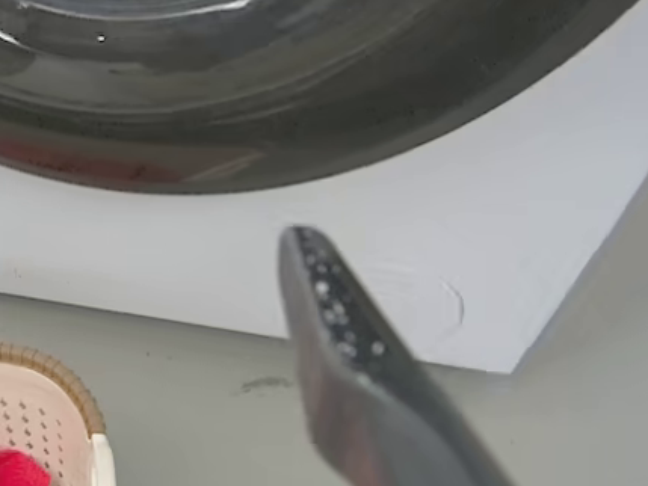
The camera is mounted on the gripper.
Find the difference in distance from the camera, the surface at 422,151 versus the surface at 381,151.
7.5 centimetres
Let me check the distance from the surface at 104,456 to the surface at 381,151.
21.7 centimetres
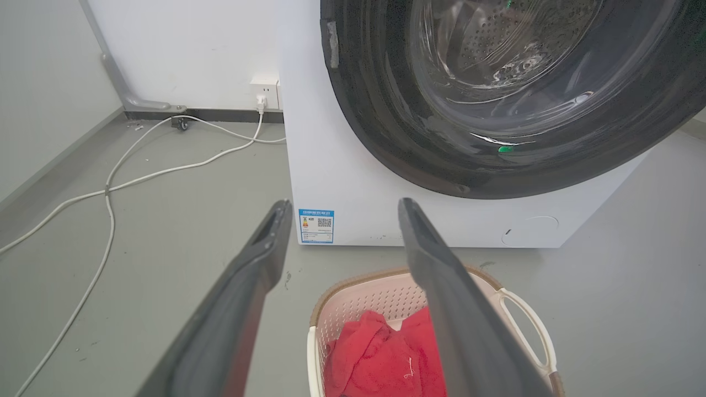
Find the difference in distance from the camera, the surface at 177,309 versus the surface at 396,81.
19.2 centimetres
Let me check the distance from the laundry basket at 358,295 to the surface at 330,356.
10.7 centimetres
